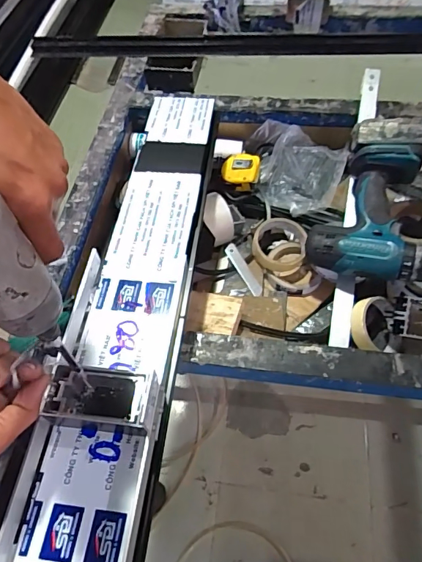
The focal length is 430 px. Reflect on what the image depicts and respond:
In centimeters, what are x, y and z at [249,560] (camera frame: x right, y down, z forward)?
(9.4, 68.0, 104.2)

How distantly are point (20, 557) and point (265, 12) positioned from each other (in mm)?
1066

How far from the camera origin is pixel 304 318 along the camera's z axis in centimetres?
64.8

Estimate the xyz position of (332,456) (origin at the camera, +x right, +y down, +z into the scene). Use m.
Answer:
(0.339, 0.489, 1.192)

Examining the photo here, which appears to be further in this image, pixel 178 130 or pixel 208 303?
pixel 178 130

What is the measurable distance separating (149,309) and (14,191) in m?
0.262

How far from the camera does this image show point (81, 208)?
26.01 inches

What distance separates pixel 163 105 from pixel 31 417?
21.04 inches

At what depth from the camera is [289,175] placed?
2.508 ft

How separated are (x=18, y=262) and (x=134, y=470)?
0.245 metres

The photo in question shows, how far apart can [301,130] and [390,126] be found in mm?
178

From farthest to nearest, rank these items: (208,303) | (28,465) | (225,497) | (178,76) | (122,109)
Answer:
(225,497)
(178,76)
(122,109)
(208,303)
(28,465)

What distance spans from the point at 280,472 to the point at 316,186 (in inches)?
31.54

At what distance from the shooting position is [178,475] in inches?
46.17

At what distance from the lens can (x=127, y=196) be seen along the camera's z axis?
60.5 cm

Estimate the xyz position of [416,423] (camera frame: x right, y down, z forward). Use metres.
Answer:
(0.587, 0.408, 1.227)

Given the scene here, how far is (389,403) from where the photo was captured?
4.141 ft

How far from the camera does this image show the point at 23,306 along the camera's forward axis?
27.8 cm

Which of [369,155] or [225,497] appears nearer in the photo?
[369,155]

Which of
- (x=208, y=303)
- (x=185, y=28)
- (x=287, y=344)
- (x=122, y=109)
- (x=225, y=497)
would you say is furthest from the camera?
(x=225, y=497)

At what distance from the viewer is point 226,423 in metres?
1.242

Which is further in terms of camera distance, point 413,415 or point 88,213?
point 413,415

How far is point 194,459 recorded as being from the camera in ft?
3.912
